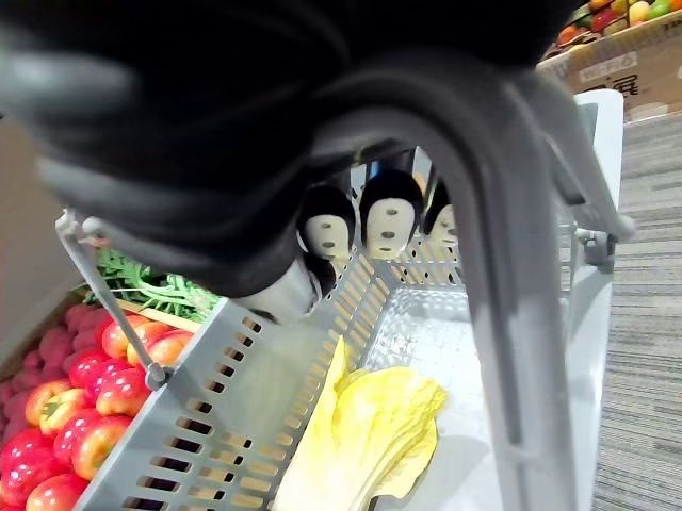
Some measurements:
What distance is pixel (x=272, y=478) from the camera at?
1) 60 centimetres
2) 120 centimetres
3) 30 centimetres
3)

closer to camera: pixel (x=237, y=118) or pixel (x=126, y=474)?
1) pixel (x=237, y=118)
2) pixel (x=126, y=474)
1)

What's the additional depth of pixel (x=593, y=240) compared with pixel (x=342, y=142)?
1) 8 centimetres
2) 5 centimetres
1)

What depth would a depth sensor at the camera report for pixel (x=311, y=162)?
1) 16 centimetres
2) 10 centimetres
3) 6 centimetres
3)

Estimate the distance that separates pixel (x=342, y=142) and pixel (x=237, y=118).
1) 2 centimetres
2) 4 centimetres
1)

